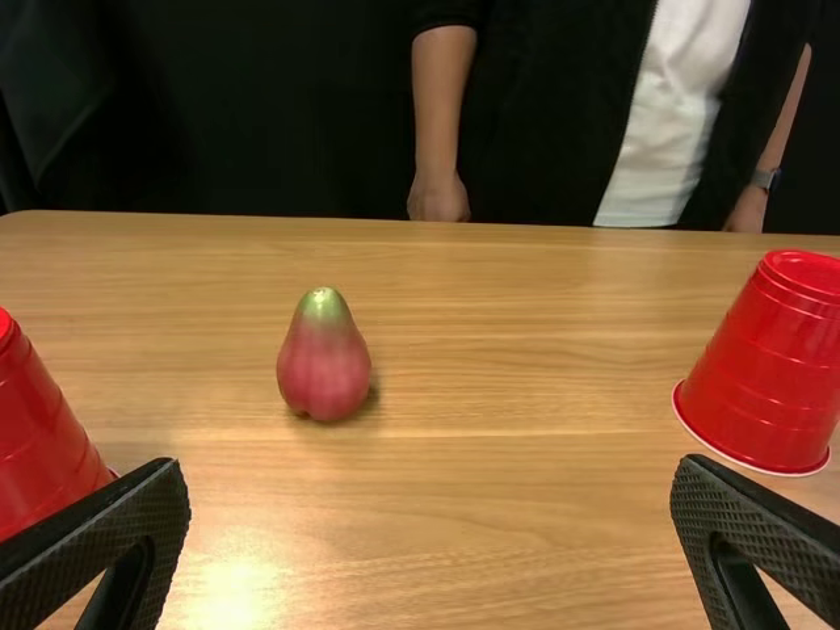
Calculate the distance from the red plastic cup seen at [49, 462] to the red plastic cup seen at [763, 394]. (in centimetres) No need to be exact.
36cm
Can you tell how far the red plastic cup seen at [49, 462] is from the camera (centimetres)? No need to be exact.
21cm
